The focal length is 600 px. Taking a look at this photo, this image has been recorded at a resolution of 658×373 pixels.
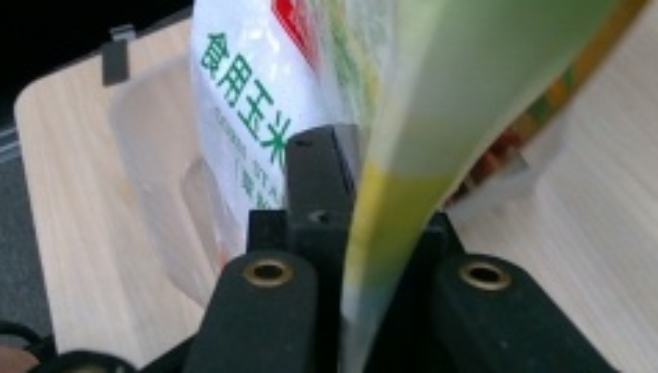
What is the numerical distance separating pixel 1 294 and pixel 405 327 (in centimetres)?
116.4

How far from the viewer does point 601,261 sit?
0.364 metres

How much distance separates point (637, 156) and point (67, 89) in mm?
408

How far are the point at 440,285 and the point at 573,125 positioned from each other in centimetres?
36.9

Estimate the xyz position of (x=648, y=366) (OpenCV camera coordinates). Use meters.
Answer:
(0.166, 0.093, 0.337)

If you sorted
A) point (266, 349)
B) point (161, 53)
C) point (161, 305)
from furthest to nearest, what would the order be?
1. point (161, 53)
2. point (161, 305)
3. point (266, 349)

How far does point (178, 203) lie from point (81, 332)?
99 mm

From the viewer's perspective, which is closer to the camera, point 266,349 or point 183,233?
point 266,349

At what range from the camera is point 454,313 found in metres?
0.068

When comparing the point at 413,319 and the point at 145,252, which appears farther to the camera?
the point at 145,252

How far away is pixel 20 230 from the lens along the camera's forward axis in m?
1.121

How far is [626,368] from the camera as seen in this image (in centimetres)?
33.7

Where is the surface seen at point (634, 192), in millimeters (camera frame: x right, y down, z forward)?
(185, 2, 382)

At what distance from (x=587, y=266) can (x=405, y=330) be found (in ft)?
1.031

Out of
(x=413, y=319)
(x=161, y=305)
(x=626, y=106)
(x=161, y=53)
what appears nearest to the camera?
(x=413, y=319)

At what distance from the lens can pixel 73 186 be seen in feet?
1.354

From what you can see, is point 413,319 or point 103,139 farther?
point 103,139

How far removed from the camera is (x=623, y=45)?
0.433 m

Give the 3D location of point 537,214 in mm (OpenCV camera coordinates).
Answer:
(126, 16, 380)

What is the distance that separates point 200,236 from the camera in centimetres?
38.7

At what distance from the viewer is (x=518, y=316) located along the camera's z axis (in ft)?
0.218

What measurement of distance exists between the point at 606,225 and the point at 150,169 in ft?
0.904

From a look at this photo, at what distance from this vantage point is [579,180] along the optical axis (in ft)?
1.274
